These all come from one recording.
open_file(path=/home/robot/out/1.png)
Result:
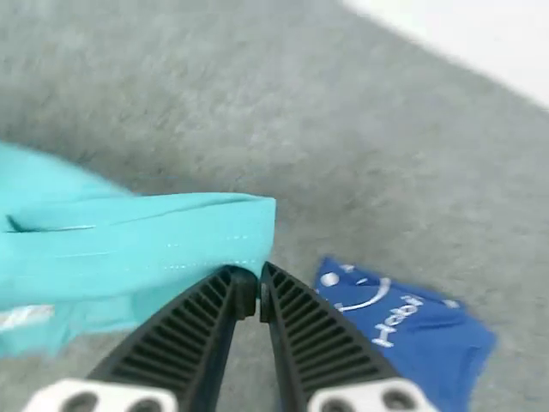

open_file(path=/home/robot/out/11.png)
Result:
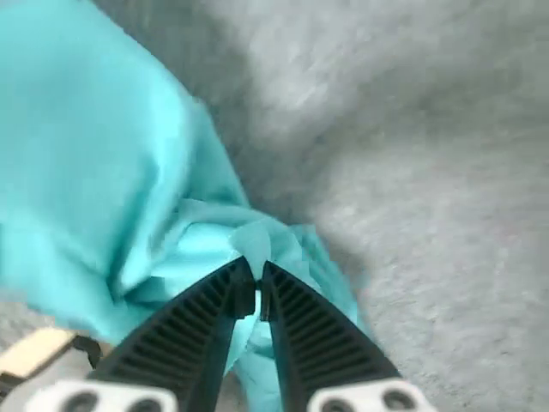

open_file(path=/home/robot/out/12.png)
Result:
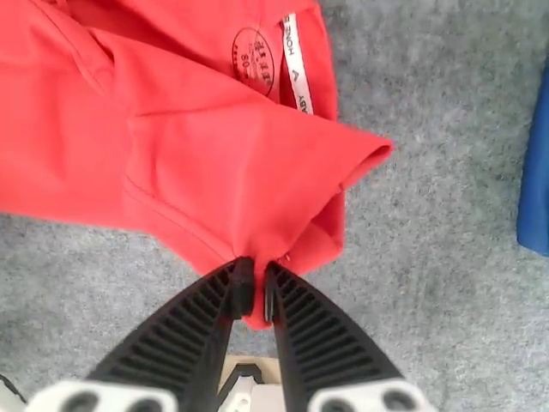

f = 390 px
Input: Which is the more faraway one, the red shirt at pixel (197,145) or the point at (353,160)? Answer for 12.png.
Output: red shirt at pixel (197,145)
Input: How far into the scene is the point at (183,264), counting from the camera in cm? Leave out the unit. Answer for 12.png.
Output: 23.7
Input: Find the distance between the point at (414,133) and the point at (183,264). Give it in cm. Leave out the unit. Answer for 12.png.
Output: 15.3
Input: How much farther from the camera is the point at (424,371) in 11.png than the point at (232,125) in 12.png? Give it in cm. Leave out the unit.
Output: 6.8
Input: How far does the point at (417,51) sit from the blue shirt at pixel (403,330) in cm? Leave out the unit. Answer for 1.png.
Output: 31.2
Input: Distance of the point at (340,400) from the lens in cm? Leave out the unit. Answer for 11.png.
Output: 7.5
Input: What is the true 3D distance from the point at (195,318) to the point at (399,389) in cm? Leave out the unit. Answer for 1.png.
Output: 5.3
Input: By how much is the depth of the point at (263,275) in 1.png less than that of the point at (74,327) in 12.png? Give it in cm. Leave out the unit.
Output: 12.6
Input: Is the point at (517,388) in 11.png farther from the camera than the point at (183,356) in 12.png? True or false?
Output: True
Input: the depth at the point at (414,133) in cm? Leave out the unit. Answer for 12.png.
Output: 20.5
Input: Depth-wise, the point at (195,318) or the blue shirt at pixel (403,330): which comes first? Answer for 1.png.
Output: point at (195,318)
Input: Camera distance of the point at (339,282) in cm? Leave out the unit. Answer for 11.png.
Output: 20.6
